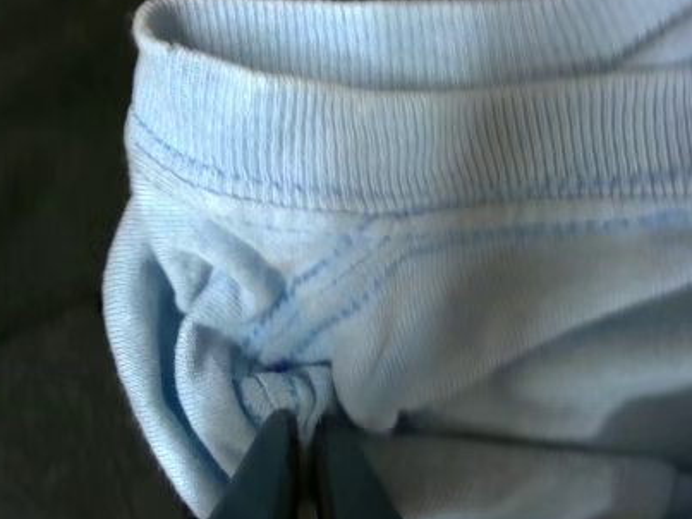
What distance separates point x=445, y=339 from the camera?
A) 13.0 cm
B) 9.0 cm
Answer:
B)
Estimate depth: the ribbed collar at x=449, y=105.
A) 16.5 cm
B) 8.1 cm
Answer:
B)
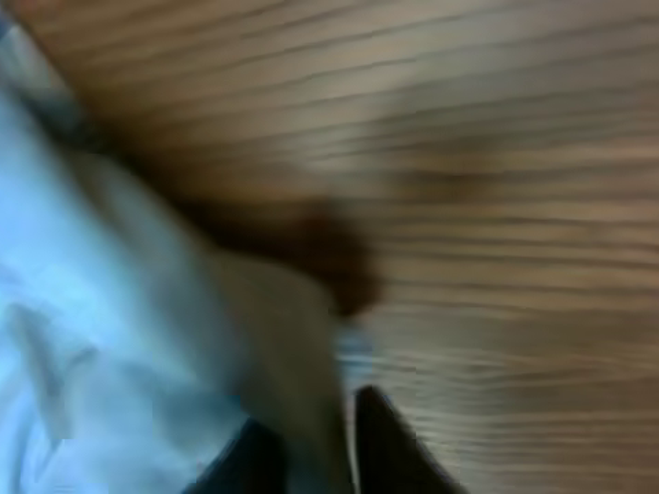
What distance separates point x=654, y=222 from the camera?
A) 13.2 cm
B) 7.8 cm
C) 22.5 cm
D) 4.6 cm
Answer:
A)
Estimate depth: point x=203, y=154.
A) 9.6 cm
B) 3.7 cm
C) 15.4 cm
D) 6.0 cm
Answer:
C)
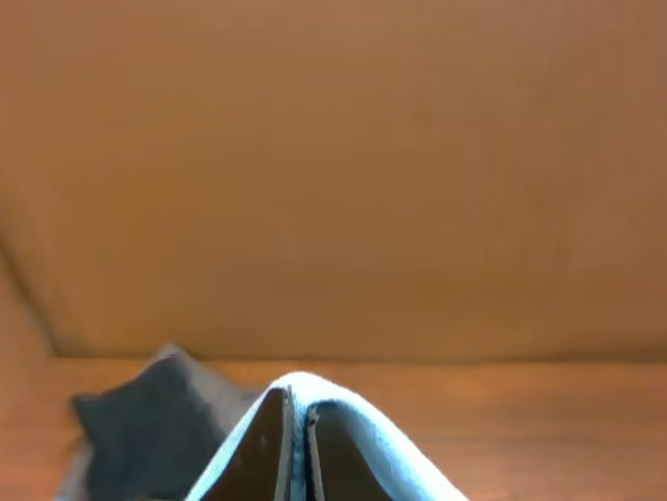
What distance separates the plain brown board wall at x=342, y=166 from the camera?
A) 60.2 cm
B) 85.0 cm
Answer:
A)
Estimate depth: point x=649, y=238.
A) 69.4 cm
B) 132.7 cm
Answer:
A)
